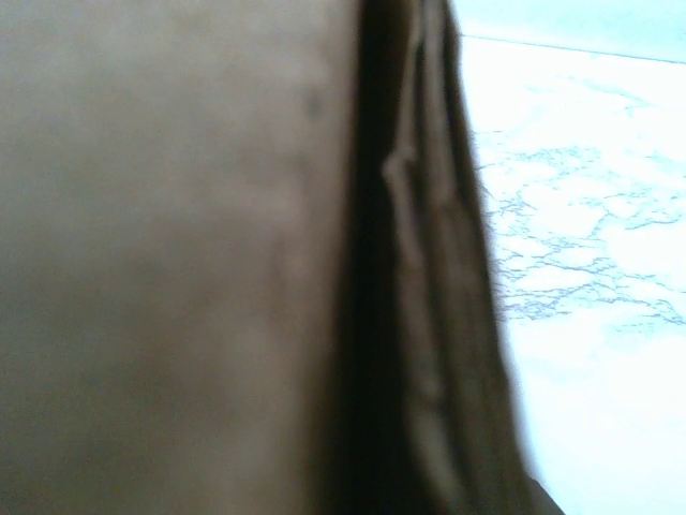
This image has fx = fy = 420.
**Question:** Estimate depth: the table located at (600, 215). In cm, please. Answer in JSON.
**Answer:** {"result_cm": 23.7}

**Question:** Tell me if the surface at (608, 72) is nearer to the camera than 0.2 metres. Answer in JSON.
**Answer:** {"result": false}

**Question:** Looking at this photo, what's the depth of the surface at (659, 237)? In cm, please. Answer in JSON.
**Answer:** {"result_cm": 22.9}

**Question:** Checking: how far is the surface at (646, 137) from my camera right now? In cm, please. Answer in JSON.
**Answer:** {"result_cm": 28.1}

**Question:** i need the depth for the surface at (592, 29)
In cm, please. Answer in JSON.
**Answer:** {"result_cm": 36.9}

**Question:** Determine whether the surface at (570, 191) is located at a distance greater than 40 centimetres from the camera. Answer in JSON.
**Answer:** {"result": false}

